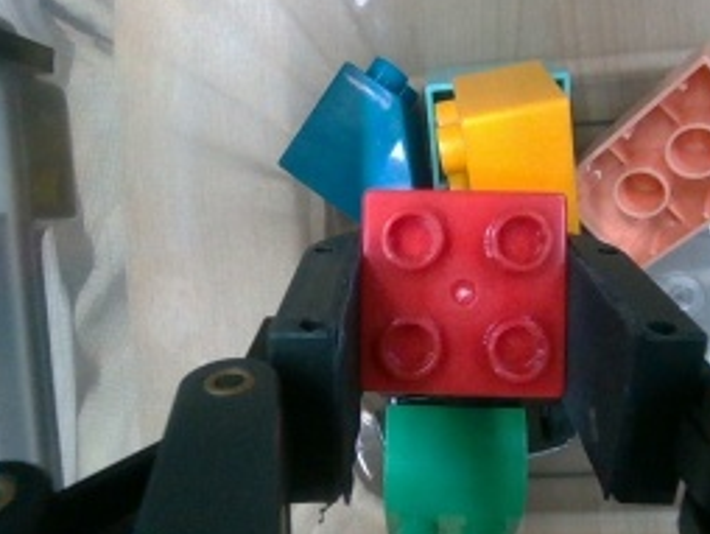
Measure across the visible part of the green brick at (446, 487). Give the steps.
Physical size ≈ 3.1 cm
Edge pixels: (384, 485), (526, 490)
Size in the image = √((526 − 384)² + (490 − 485)²) = 142 px
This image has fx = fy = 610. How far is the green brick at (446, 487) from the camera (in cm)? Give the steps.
Distance = focal length × physical size ÷ size in the image = 610 × 3.1 ÷ 142 = 13.3 cm
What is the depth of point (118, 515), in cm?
6.6
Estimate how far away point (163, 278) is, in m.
0.181
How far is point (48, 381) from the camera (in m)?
0.186
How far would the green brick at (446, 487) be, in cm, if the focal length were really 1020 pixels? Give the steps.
Distance = focal length × physical size ÷ size in the image = 1020 × 3.1 ÷ 142 = 22.3 cm
